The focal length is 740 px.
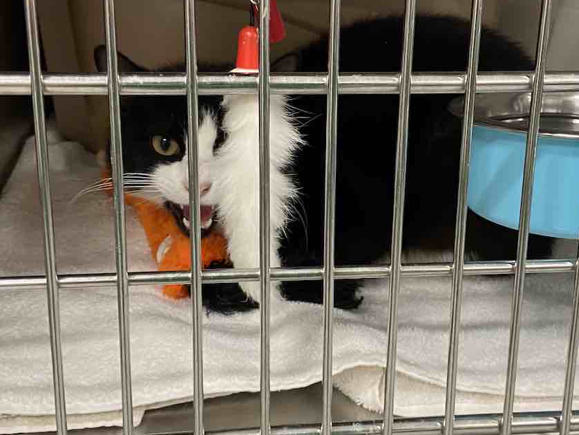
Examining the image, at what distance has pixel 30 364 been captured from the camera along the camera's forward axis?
54cm

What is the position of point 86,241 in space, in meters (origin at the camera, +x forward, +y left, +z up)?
(0.76, 0.21, -0.02)

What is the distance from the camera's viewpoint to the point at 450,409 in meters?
0.48

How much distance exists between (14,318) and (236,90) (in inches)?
12.0

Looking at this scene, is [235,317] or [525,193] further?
[235,317]

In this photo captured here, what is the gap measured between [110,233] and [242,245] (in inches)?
8.7

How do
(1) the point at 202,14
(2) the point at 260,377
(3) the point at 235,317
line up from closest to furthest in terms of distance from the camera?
(2) the point at 260,377 < (3) the point at 235,317 < (1) the point at 202,14

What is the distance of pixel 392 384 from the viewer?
0.47 m

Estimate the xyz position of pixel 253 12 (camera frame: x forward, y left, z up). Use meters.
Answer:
(0.51, 0.02, 0.14)

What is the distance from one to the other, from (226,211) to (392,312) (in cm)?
21

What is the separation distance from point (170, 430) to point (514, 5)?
757 millimetres

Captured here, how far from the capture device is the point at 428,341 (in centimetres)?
58

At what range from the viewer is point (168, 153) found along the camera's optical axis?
68 centimetres

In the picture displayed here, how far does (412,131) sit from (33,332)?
40 cm

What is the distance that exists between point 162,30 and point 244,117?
34 cm

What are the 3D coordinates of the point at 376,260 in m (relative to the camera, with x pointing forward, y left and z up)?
(0.73, -0.09, -0.04)

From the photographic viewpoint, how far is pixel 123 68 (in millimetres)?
723

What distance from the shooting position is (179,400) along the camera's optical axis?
514 millimetres

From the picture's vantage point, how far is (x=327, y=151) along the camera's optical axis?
0.43m

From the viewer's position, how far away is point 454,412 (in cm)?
49

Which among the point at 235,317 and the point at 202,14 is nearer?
the point at 235,317

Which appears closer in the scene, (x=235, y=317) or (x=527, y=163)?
(x=527, y=163)

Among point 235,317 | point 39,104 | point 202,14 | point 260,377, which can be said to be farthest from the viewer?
point 202,14
